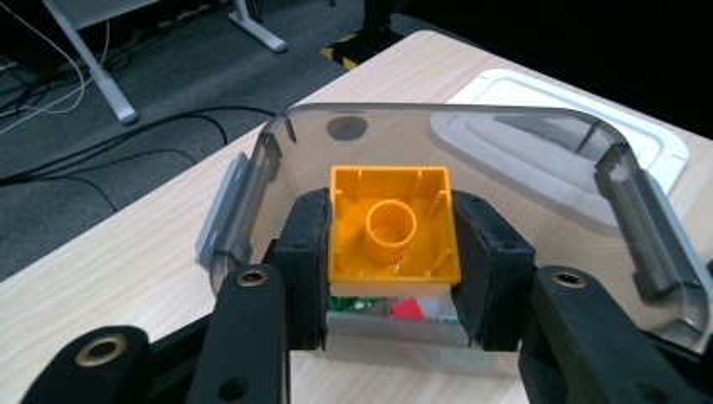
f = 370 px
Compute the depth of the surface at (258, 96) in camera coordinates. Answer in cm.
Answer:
around 155.1 cm
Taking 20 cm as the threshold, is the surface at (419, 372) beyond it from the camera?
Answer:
yep
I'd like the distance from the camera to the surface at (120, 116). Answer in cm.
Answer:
around 146.2 cm
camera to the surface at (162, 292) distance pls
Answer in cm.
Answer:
around 32.5 cm
